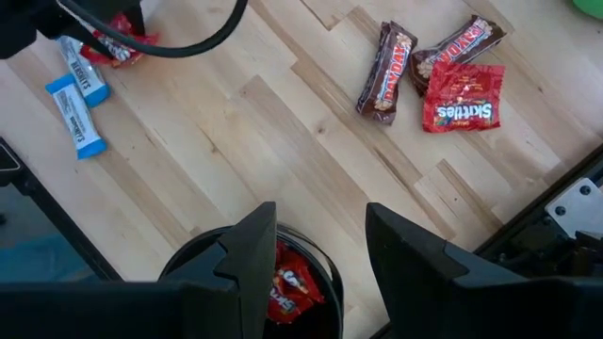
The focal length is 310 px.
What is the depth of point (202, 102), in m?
0.342
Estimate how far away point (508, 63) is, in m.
0.317
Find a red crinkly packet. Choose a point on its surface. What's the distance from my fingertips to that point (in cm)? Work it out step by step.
Where the fingertips would meet: pixel (329, 220), depth ≈ 10.9 cm
Red crinkly packet: pixel (465, 85), depth ≈ 31.0 cm
Ahead = object depth − fingertip depth = 31.0 − 10.9 = 20.1 cm
Right of the fingertips ≈ 15.8 cm
Down from the fingertips ≈ -10.2 cm
Straight-line distance = √(ahead² + right² + down²) = √(20.1² + 15.8² + (-10.2)²) = 27.5 cm
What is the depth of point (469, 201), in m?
0.323
